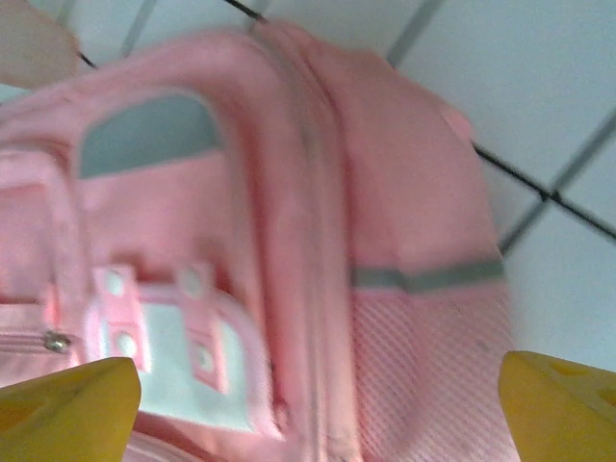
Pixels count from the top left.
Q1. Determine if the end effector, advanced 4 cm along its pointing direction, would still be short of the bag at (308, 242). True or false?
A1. true

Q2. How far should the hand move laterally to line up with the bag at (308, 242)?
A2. 0.2 cm left, approximately.

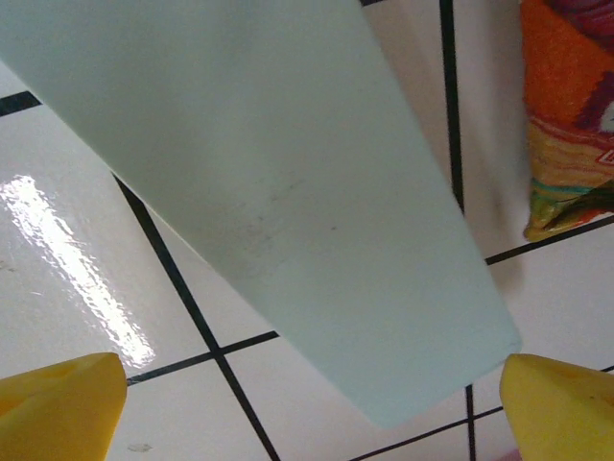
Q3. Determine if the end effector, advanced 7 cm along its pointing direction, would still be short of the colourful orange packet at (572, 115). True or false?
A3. false

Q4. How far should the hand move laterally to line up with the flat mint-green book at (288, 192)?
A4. 0.6 cm left, approximately.

